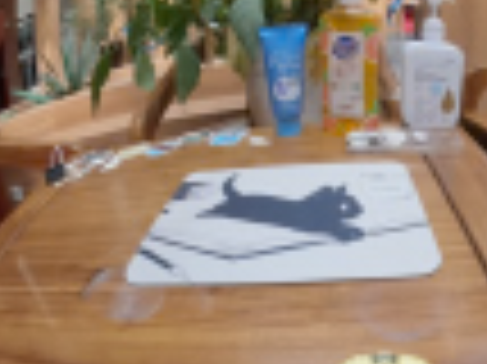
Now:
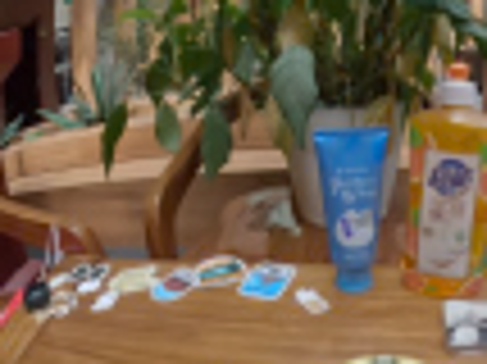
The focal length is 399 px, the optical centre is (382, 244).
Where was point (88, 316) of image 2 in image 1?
[98, 173]
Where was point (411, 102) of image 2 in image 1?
hidden
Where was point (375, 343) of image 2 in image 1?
[299, 153]
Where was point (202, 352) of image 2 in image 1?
[183, 170]
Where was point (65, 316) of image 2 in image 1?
[79, 178]
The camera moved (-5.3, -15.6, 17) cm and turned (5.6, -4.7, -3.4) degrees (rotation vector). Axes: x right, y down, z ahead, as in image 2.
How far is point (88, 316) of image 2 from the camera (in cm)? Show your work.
In image 1: (98, 173)
Lens distortion: too large to triangulate
Estimated depth ≈ 33.6 cm
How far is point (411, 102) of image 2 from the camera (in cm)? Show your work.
In image 1: hidden, so can't triangulate
Estimated depth ≈ 81.4 cm
